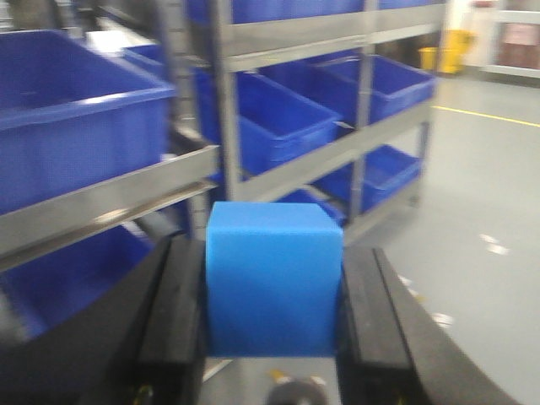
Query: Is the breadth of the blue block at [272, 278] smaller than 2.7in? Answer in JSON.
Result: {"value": true}
